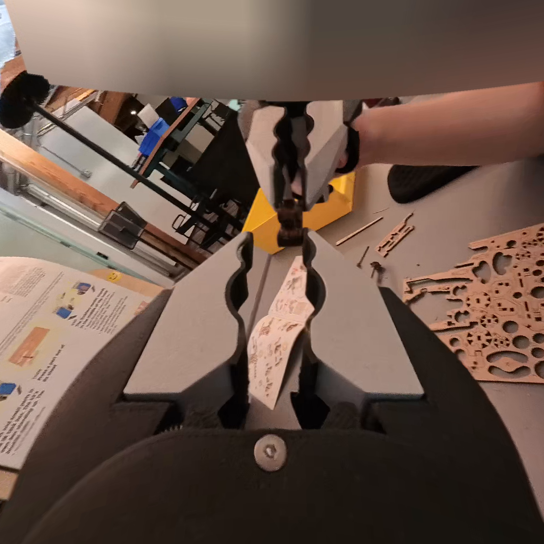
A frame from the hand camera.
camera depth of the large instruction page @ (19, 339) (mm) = 456
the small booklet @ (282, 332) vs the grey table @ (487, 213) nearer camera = grey table
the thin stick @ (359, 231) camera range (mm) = 523
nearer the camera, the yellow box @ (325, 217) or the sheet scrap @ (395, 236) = sheet scrap
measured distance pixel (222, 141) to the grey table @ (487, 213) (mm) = 1200
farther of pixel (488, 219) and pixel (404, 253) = pixel (404, 253)
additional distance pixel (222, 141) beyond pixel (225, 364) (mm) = 1216
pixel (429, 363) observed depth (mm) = 70
